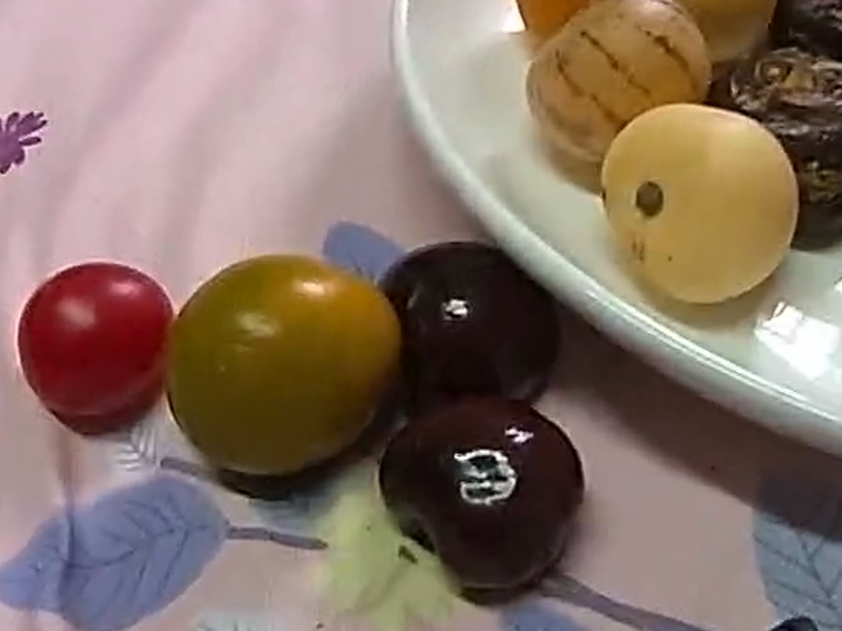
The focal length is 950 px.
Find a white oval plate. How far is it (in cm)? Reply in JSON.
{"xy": [799, 355], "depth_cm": 17.3}
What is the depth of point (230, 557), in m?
0.165
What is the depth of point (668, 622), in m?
0.150
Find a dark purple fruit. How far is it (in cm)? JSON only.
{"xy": [481, 480], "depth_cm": 14.7}
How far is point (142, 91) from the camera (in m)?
0.261
